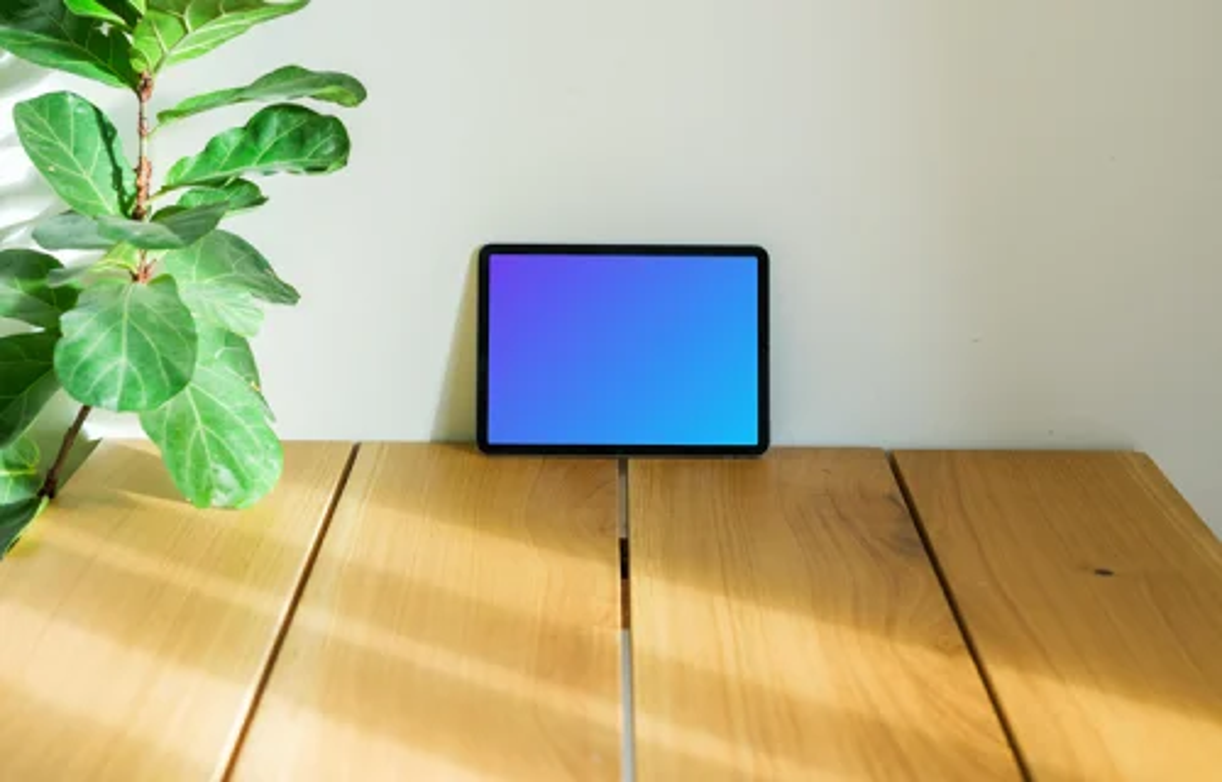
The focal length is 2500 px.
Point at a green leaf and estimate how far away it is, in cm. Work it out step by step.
Location: (274, 91)
Opposite edges: (157, 116), (358, 81)
Span in pixels = √((358 - 157)² + (116 - 81)²) = 204 px
Real span ≈ 16.0 cm
Depth = focal length × real span / span in pixels = 2500 × 16.0 / 204 = 196.1 cm
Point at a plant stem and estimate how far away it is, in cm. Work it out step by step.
Location: (142, 265)
Opposite edges: (54, 494), (152, 79)
Span in pixels = √((152 - 54)² + (494 - 79)²) = 426 px
Real span ≈ 35.7 cm
Depth = focal length × real span / span in pixels = 2500 × 35.7 / 426 = 209.5 cm
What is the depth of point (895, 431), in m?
2.227
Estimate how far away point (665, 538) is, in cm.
203.7
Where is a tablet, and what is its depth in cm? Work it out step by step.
Location: (621, 350)
Opposite edges: (480, 348), (766, 350)
Span in pixels = √((766 - 480)² + (350 - 348)²) = 286 px
Real span ≈ 24.9 cm
Depth = focal length × real span / span in pixels = 2500 × 24.9 / 286 = 217.7 cm
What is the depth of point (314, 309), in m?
2.186
